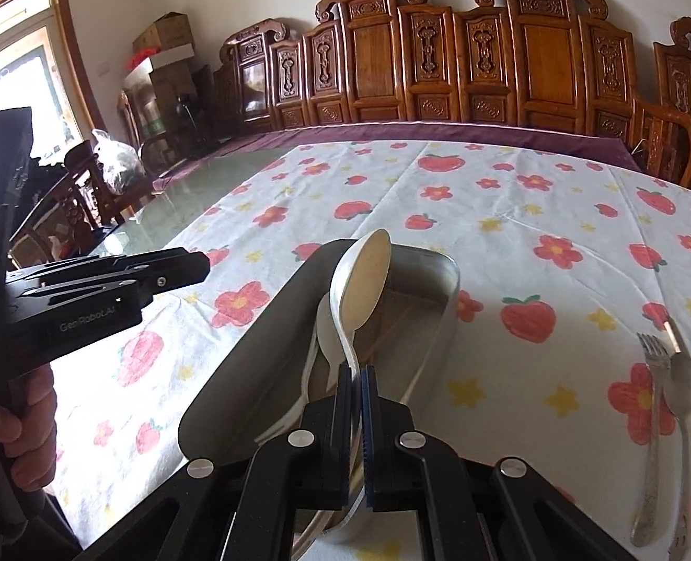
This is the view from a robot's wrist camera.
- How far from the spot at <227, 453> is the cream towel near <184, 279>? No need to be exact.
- No cream towel in view, so I can't say.
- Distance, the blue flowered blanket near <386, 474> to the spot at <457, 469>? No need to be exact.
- The camera can't see the blue flowered blanket from here.
- Where in the image do you see the rounded metal tray, and how far from the camera (in centimeters)?
- <232, 377>, 20 cm
